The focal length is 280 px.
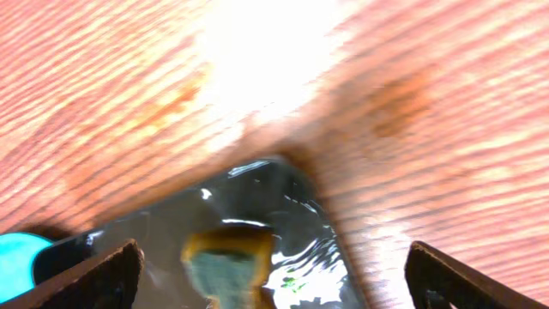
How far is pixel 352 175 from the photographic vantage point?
169mm

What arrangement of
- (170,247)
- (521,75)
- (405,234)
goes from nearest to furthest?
1. (521,75)
2. (405,234)
3. (170,247)

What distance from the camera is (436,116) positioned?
15.4 cm

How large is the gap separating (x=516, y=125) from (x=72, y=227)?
0.991 feet

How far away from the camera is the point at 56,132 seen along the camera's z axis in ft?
0.638

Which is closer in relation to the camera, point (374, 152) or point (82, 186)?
point (374, 152)

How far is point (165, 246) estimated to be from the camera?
0.200 meters

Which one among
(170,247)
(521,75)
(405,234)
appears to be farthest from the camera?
(170,247)

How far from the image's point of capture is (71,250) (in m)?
0.199

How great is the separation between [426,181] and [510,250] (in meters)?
0.067

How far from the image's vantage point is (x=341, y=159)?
167 millimetres

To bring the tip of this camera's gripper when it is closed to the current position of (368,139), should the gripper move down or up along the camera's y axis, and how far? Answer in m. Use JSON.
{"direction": "up", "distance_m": 0.043}

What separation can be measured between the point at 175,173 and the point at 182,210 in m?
0.026

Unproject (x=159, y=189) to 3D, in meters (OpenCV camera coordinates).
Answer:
(-0.078, 0.025, 0.193)

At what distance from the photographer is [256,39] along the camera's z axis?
15.9cm

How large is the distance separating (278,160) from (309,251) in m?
0.064

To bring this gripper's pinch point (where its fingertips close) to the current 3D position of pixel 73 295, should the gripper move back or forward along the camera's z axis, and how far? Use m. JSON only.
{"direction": "back", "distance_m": 0.030}

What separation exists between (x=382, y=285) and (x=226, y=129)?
0.478 feet

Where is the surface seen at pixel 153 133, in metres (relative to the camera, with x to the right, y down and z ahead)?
(-0.078, -0.013, 0.183)

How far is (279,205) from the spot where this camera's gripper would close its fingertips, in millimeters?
84

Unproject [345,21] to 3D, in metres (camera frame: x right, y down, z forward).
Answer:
(0.040, -0.072, 0.150)

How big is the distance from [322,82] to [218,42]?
6.5 cm

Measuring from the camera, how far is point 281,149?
0.564 ft

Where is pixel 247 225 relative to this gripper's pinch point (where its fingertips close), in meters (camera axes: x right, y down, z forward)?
(-0.016, 0.013, 0.091)

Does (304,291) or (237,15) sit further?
(304,291)

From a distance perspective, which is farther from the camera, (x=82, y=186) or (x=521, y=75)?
(x=82, y=186)

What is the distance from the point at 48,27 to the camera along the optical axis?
0.176 m
